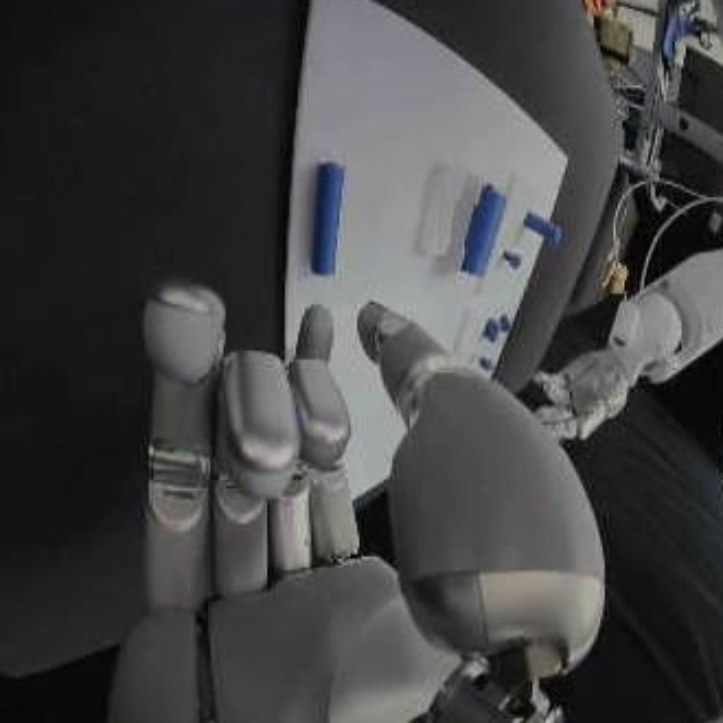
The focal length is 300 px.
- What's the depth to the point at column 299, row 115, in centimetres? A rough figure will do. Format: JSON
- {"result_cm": 13}
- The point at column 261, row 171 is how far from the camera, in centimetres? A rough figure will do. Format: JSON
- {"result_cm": 14}
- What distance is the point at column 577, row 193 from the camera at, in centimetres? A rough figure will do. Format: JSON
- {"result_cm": 40}
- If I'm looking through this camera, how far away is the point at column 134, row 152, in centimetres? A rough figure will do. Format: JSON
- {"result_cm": 10}
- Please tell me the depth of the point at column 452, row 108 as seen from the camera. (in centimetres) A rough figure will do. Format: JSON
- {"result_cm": 18}
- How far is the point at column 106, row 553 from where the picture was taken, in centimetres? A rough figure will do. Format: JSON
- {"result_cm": 17}
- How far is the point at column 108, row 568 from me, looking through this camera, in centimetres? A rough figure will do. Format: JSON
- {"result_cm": 17}
